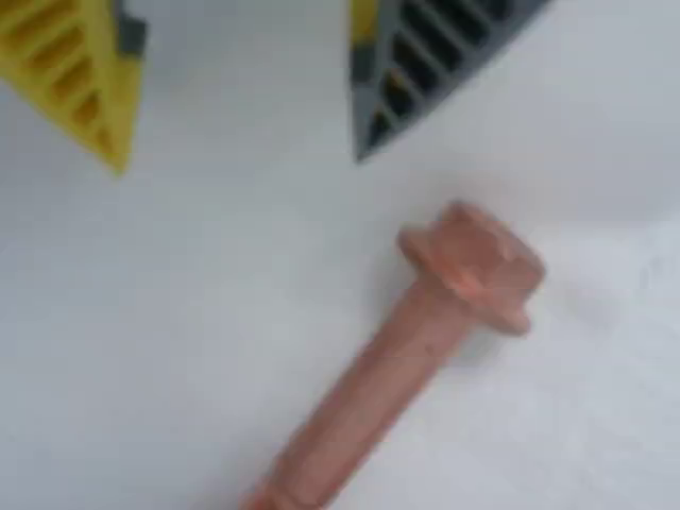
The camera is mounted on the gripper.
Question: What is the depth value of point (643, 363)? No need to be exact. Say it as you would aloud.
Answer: Sixteen centimetres.

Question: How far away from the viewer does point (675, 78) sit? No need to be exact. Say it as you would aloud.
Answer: Eighteen centimetres.

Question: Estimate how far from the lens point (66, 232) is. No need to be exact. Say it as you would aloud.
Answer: Seventeen centimetres.

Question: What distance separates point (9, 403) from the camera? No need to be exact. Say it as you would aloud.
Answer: Sixteen centimetres.

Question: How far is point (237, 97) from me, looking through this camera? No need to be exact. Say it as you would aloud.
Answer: Eighteen centimetres.

